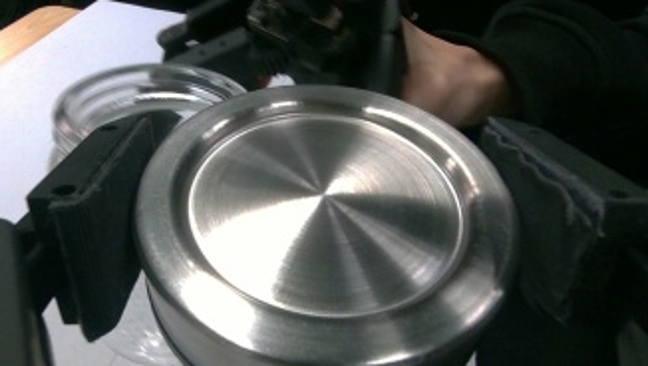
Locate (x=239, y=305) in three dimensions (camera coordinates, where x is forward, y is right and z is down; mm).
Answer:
(72, -14, 21)

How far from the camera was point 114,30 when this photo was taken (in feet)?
1.680

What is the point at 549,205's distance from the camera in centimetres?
8.5

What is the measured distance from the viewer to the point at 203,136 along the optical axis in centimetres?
9.6

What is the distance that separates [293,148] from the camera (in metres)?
0.099

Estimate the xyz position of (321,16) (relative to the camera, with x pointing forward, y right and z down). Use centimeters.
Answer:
(15.0, -0.1, -5.8)

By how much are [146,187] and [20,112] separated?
40.3cm

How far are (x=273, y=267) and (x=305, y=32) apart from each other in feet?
0.381

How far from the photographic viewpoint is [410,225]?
87 millimetres

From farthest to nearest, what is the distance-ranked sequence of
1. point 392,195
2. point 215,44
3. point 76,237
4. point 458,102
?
point 458,102, point 215,44, point 392,195, point 76,237

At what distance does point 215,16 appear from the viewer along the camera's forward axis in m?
0.187

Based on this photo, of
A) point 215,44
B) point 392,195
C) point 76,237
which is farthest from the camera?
point 215,44

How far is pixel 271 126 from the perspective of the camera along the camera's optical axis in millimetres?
102

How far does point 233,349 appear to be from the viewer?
0.224 ft

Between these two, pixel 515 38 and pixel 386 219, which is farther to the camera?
pixel 515 38

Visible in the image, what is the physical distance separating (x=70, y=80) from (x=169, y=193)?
0.433m

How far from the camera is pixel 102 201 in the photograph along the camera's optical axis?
74 mm

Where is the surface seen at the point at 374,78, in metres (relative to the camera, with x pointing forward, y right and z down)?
(0.166, 0.019, -0.040)

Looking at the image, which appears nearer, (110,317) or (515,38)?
(110,317)

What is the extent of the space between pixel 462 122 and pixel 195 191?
17.1 centimetres

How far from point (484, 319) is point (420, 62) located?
0.149 m

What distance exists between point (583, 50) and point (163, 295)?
259 millimetres

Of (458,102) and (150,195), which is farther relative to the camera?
(458,102)
